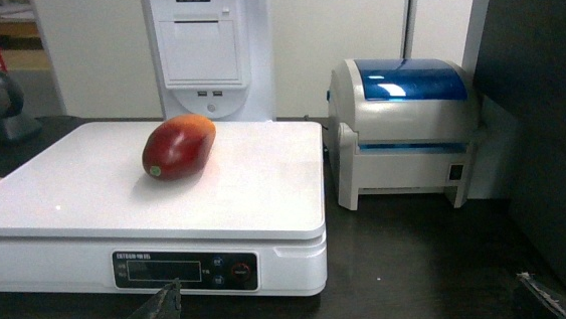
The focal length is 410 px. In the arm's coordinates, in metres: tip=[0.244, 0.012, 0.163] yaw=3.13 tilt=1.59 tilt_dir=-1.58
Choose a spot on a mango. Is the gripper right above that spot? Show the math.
Mango: pixel (178, 147)
Going straight down, the gripper lands: below the image
Error right in the image ≈ -0.137 m
Error up in the image ≈ 0.300 m
Image right, in the arm's axes = (cos(yaw), sin(yaw)) = (cos(3.13), sin(3.13)) = (-1.000, 0.012)
Image up, in the arm's axes = (-sin(yaw), cos(yaw)) = (-0.012, -1.000)
Move = error right * image right + error up * image up = -0.137 * (-1.000, 0.012) + 0.300 * (-0.012, -1.000) = (0.133, -0.302) m
New position = tip + move = (0.244, 0.012) + (0.133, -0.302) = (0.377, -0.290) m
Length of the move = sqrt(0.133^2 + (-0.302)^2) = 0.330 m
Lined up (within 0.02 m)? 0.330 >= 0.02, so no
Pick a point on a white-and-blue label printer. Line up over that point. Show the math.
White-and-blue label printer: pixel (406, 129)
Going straight down, the gripper lands: below the image
Error right in the image ≈ 0.109 m
Error up in the image ≈ 0.394 m
Image right, in the arm's axes = (cos(yaw), sin(yaw)) = (cos(3.13), sin(3.13)) = (-1.000, 0.012)
Image up, in the arm's axes = (-sin(yaw), cos(yaw)) = (-0.012, -1.000)
Move = error right * image right + error up * image up = 0.109 * (-1.000, 0.012) + 0.394 * (-0.012, -1.000) = (-0.114, -0.393) m
New position = tip + move = (0.244, 0.012) + (-0.114, -0.393) = (0.130, -0.381) m
Length of the move = sqrt((-0.114)^2 + (-0.393)^2) = 0.409 m
Lined up to begin with (within 0.02 m)? 0.409 >= 0.02, so no
